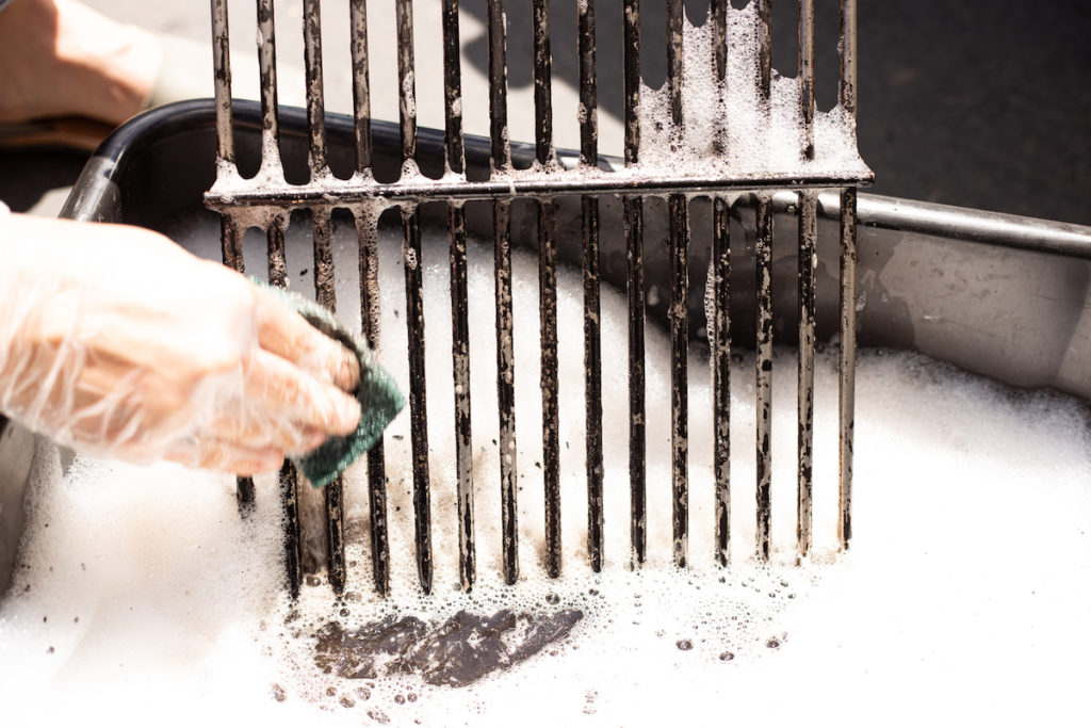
Seen from the camera, the green scrub sponge lies at a depth of 27 inches.
The distance between the lens and the blackened metal bar at (x=509, y=190) is 29 inches.
Pixel (x=654, y=128) appears at a camera distance of 30 inches.
